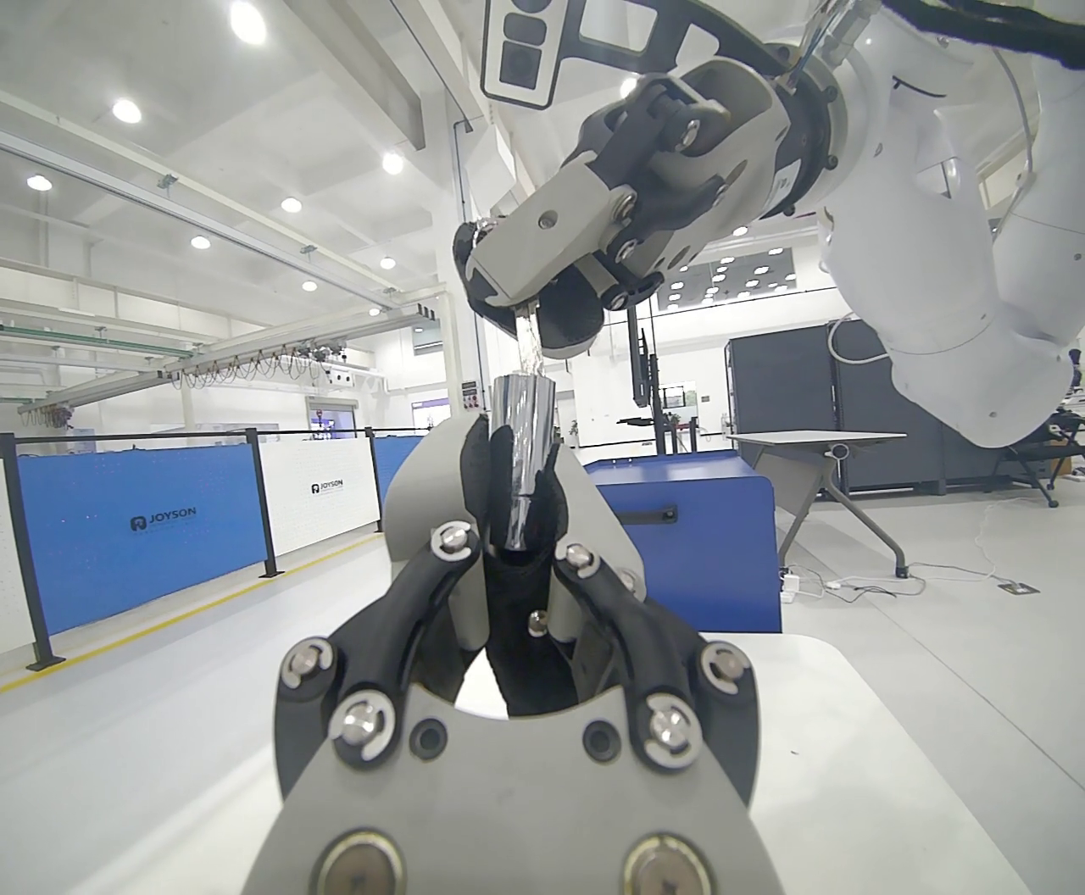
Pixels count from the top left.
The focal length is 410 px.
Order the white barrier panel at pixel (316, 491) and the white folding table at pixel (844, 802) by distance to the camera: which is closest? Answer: The white folding table
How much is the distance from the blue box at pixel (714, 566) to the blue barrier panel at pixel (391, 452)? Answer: 474.8 cm
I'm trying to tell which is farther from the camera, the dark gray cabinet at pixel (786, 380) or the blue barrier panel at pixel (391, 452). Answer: The blue barrier panel
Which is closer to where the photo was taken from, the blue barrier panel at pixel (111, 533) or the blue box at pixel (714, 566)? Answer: The blue box
